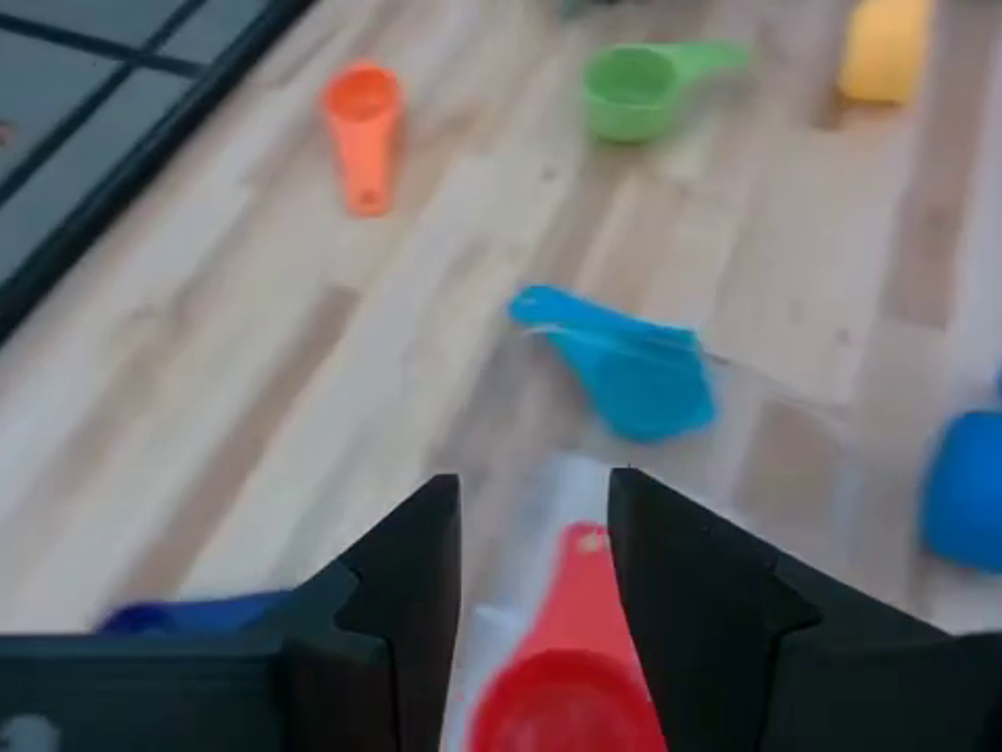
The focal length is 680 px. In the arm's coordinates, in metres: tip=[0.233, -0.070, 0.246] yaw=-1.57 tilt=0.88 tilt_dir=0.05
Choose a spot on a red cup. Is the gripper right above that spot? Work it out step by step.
Red cup: pixel (568, 702)
Where the gripper would land: (523, 685)
Gap right in the image ≈ 0.021 m
Gap up in the image ≈ -0.007 m
Image right, in the arm's axes = (cos(yaw), sin(yaw)) = (cos(-1.57), sin(-1.57)) = (0.001, -1.000)
Image up, in the arm's axes = (-sin(yaw), cos(yaw)) = (1.000, 0.001)
Move = gap right * image right + gap up * image up = 0.021 * (0.001, -1.000) + (-0.007) * (1.000, 0.001) = (-0.007, -0.021) m
New position = tip + move = (0.233, -0.070) + (-0.007, -0.021) = (0.226, -0.091) m
Distance to move = sqrt((-0.007)^2 + (-0.021)^2) = 0.022 m
Lined up (within 0.02 m)? 0.022 >= 0.02, so no
